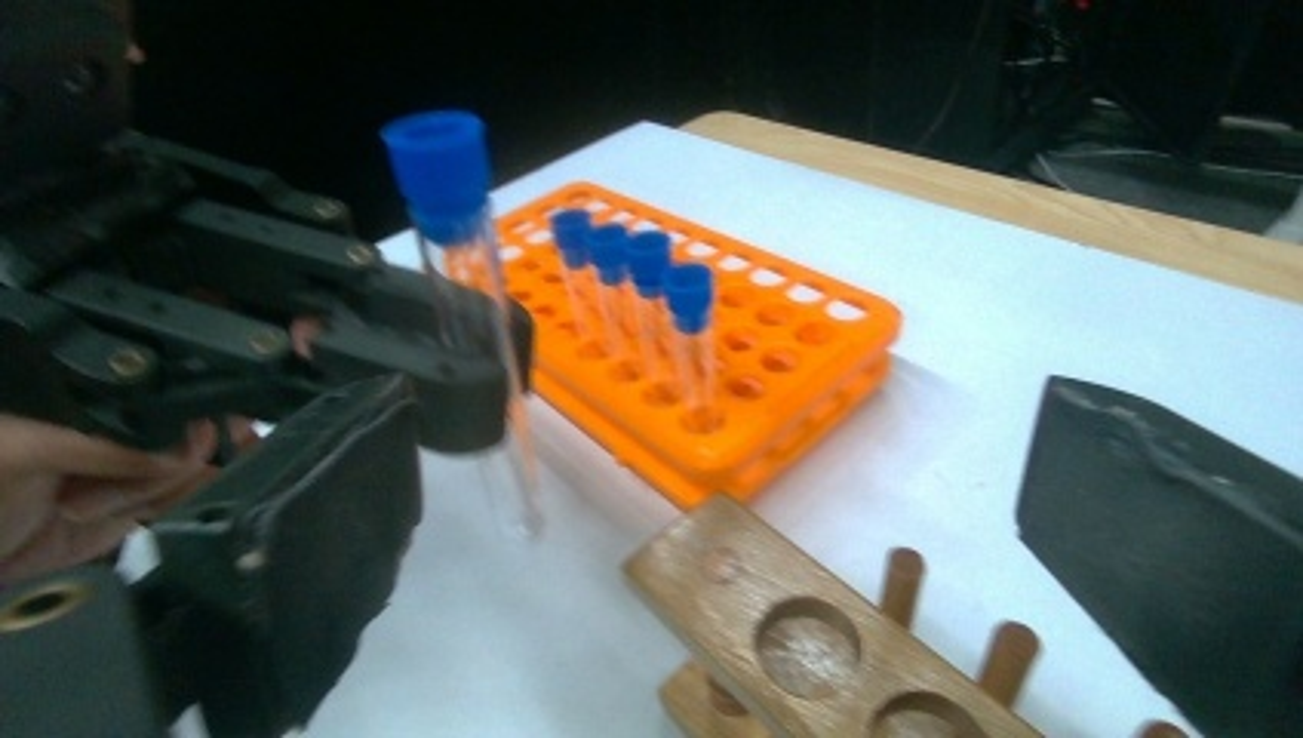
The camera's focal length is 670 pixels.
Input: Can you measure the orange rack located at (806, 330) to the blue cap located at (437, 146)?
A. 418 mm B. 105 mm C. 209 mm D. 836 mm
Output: C. 209 mm
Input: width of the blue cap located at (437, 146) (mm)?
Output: 15 mm.
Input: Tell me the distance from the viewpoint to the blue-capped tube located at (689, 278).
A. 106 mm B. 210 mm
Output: B. 210 mm
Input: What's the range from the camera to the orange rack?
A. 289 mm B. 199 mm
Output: A. 289 mm
